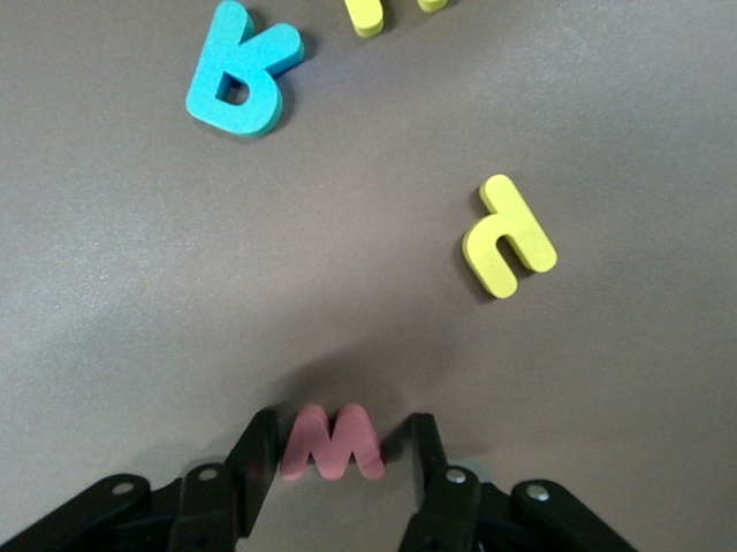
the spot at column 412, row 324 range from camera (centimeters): 15
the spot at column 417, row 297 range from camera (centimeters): 15
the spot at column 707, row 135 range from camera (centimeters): 14
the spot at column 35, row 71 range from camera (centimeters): 14
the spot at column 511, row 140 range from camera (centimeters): 14
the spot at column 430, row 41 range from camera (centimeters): 13
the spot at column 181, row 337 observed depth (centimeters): 15
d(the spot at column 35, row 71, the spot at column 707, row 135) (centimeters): 21
